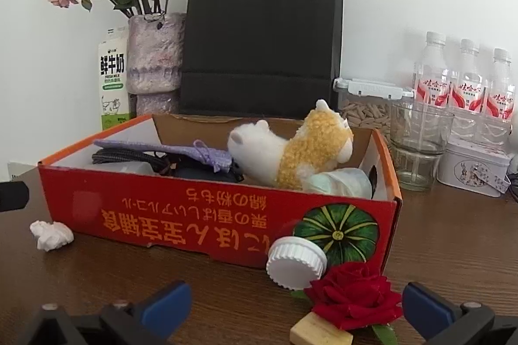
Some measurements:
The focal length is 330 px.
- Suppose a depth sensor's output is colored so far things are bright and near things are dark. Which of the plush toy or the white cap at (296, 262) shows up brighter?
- the plush toy
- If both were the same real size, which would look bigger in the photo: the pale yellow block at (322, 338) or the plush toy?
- the pale yellow block
